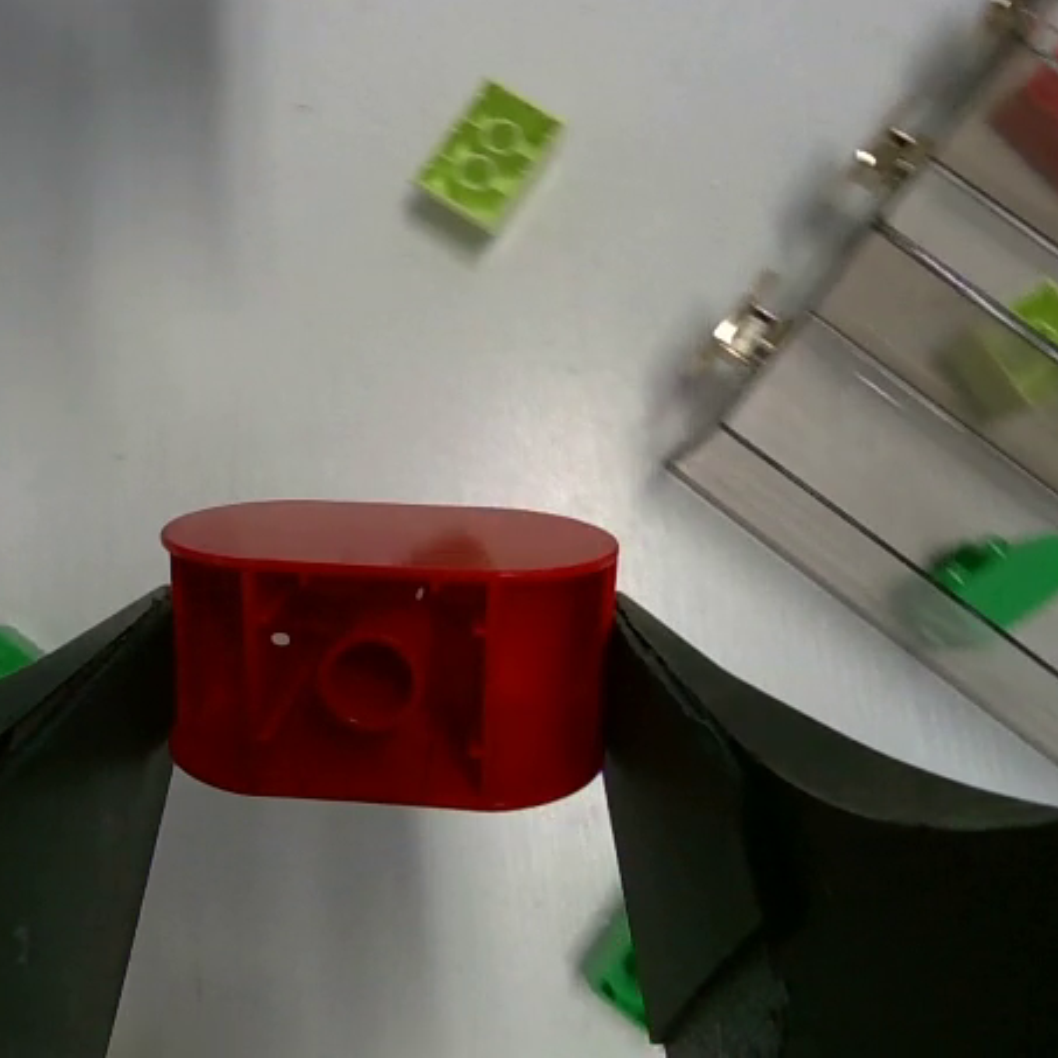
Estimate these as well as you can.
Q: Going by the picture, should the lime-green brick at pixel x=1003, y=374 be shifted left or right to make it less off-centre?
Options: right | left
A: left
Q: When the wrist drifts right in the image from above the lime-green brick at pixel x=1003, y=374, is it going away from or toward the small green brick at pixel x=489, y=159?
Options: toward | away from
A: away from
